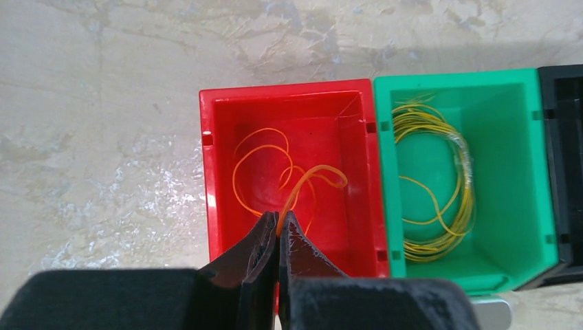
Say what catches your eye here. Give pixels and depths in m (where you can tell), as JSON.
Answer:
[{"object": "yellow cable coil", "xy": [441, 179]}, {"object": "red bin", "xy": [213, 172], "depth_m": 0.198}, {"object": "orange cable", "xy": [299, 183]}]

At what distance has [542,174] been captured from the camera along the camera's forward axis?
0.209 m

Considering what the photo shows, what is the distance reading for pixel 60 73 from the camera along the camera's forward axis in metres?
0.271

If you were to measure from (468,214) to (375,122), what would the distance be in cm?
14.5

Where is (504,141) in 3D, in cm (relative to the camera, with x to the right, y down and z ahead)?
(16.6, -2.1, 23.3)

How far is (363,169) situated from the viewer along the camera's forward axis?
0.212 metres

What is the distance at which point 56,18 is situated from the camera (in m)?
0.272

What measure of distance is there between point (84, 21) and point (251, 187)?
8.66 inches

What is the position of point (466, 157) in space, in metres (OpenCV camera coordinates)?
(0.157, -0.009, 0.270)

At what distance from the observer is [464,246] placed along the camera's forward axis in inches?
11.04

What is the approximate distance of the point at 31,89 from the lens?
269 millimetres

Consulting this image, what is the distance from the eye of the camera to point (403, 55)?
0.943 ft

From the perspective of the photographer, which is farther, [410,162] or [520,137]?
[410,162]

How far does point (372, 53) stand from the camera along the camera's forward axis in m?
0.286

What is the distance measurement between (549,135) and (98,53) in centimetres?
38.1

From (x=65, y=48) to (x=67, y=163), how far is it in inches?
4.23

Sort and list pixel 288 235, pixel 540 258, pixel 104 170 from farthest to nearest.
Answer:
1. pixel 104 170
2. pixel 540 258
3. pixel 288 235

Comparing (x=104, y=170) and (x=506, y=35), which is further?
(x=506, y=35)
